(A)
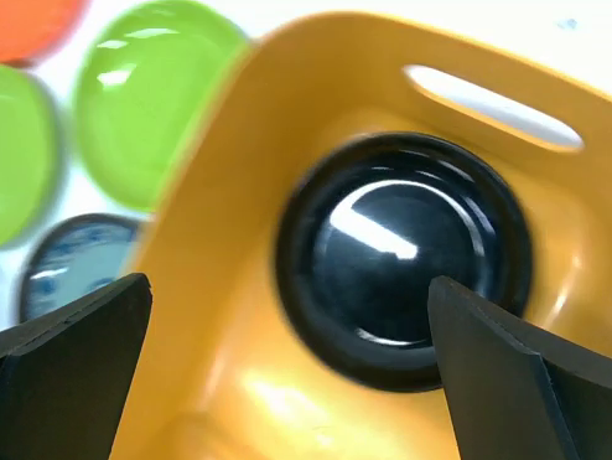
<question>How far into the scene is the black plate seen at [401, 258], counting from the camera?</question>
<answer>Approximately 285 mm</answer>
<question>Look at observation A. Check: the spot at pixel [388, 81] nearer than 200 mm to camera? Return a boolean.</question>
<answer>False</answer>
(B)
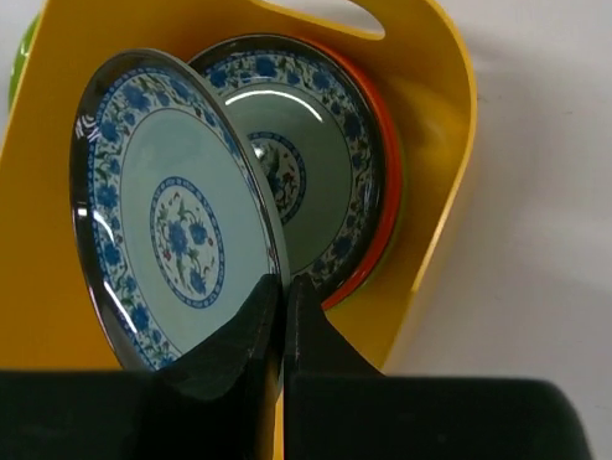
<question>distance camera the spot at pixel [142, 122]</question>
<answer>Approximately 180 mm</answer>
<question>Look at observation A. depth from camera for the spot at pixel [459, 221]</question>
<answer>Approximately 274 mm</answer>
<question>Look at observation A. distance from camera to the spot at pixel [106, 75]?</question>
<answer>Approximately 359 mm</answer>
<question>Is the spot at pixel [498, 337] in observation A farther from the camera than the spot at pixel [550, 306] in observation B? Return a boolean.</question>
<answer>False</answer>
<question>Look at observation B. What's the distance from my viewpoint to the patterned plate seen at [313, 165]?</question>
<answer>Approximately 246 mm</answer>
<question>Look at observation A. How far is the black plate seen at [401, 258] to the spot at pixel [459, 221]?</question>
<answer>Approximately 40 mm</answer>
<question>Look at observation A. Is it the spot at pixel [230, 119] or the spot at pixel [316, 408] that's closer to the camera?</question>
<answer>The spot at pixel [230, 119]</answer>
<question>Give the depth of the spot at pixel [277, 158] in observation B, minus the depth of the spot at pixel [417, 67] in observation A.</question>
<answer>38 mm</answer>
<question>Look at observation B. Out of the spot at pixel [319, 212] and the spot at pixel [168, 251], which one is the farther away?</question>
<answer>The spot at pixel [319, 212]</answer>
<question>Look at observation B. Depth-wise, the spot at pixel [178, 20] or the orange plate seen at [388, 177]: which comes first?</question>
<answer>The orange plate seen at [388, 177]</answer>
